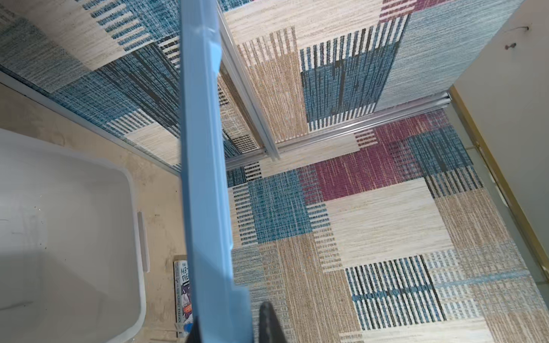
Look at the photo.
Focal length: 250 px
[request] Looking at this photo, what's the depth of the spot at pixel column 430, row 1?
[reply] The depth is 51.3 centimeters.
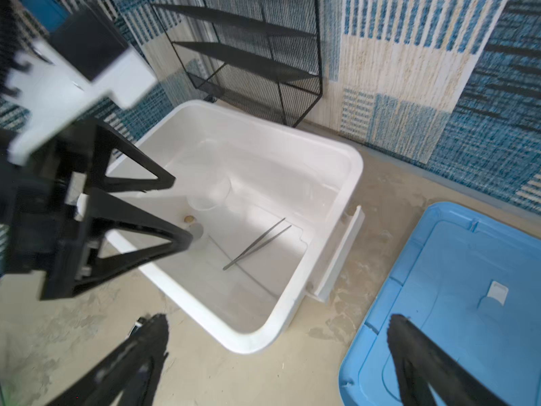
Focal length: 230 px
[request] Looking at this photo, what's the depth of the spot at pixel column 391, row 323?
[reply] The depth is 9.3 centimeters.
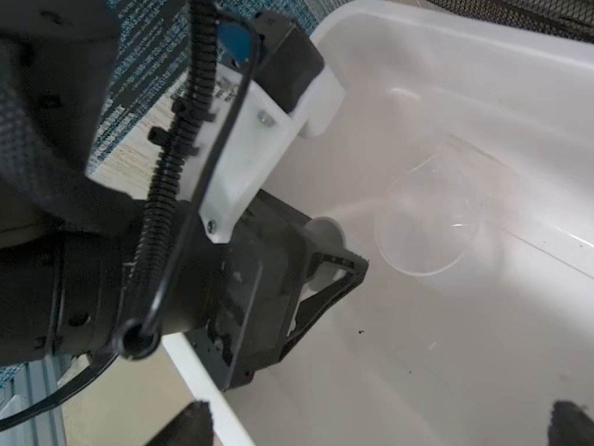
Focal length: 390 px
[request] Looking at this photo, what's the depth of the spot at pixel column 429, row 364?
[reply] The depth is 31.3 centimeters.
